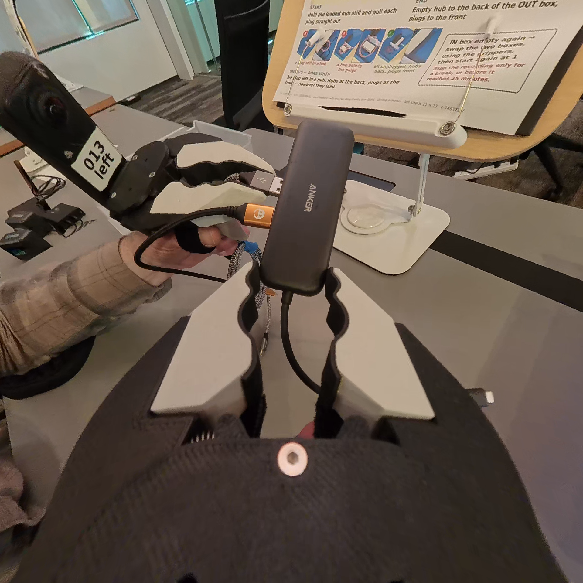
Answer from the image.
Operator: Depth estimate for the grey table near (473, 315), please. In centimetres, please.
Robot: The camera is 29.9 centimetres from the grey table near (473, 315).
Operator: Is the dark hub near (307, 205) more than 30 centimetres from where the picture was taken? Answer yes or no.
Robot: no
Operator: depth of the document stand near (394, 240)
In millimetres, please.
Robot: 386 millimetres, roughly.
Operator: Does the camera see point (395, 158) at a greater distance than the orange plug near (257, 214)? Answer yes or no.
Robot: yes
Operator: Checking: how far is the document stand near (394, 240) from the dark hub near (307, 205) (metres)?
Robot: ~0.282 metres
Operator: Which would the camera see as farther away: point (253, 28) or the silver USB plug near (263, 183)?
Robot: I think point (253, 28).
